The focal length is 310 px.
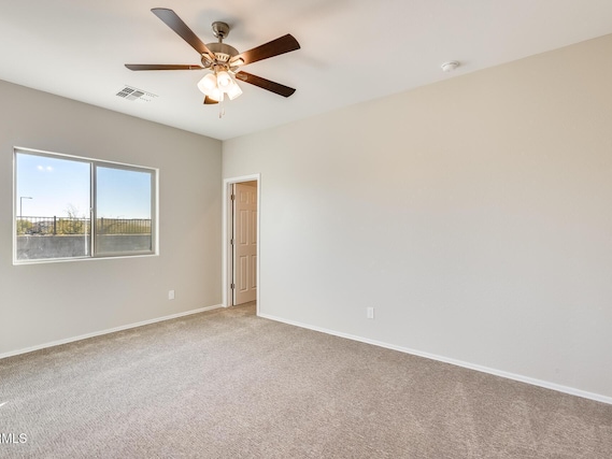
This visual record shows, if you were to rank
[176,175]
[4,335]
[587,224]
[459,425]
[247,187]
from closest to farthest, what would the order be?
[459,425] → [587,224] → [4,335] → [176,175] → [247,187]

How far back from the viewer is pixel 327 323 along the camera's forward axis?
3810 millimetres

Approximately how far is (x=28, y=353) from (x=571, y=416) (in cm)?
470

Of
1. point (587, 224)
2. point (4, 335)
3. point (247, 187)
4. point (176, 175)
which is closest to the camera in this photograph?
point (587, 224)

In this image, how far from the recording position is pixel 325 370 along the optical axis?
279cm

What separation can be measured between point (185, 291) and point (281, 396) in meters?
2.68

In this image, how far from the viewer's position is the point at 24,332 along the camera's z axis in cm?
301

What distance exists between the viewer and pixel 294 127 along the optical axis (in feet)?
13.4

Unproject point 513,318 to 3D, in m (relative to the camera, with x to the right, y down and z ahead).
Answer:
(1.76, 0.76, 2.69)

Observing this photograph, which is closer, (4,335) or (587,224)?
(587,224)

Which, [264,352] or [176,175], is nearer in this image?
[264,352]

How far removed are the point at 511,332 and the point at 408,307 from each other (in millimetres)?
876

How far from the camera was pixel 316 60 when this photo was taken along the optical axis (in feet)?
8.60

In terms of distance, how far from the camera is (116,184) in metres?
3.82

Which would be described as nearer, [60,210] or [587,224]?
[587,224]

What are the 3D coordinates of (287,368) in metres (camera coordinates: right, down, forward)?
(-0.17, 1.27, 2.82)

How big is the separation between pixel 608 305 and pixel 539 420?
1007 mm

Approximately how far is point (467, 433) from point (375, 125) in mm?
2846

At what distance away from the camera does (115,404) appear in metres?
2.18

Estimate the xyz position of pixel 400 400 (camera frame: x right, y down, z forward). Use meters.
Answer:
(0.70, 1.27, 2.32)

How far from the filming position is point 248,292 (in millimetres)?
5298

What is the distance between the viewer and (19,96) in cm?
297

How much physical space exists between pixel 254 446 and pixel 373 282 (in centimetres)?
207
